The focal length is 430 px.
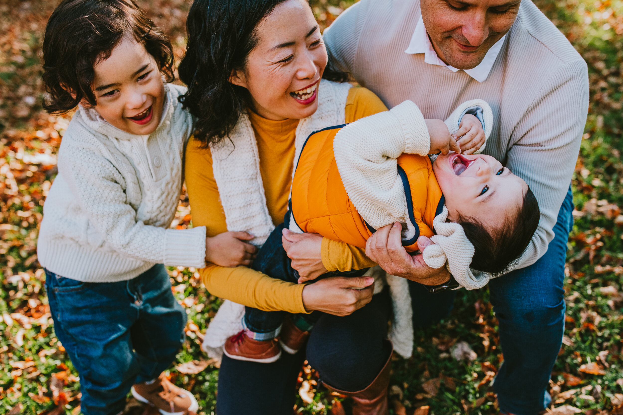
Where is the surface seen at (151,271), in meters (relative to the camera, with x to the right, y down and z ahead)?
(-1.03, 0.42, 2.77)

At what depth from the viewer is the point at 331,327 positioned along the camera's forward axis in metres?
2.46

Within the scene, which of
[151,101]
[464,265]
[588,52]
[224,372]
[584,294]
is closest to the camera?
[464,265]

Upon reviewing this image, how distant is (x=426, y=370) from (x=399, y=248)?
158cm

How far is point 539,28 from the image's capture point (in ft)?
6.74

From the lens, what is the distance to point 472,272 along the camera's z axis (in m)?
2.02

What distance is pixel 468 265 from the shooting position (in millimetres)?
1877

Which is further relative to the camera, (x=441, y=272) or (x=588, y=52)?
(x=588, y=52)

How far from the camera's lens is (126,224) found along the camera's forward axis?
224 centimetres

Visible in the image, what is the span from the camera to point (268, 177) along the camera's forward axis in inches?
98.6

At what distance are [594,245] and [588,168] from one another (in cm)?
94

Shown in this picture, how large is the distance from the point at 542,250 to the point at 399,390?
1.40 m

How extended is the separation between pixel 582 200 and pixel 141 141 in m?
3.71

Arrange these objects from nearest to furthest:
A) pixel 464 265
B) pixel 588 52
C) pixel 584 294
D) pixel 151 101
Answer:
pixel 464 265, pixel 151 101, pixel 584 294, pixel 588 52

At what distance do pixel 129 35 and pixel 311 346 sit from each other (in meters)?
1.91

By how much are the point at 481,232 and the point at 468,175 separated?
0.26 meters

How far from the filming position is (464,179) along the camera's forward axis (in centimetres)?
188

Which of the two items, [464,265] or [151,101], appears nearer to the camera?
[464,265]

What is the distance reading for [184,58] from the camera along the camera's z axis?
2301 millimetres

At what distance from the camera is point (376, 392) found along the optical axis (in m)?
2.48

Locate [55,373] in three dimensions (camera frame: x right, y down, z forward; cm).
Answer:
(-186, 121, 311)

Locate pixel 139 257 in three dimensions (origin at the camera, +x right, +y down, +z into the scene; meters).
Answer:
(-0.92, 0.26, 2.29)

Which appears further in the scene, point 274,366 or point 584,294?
point 584,294
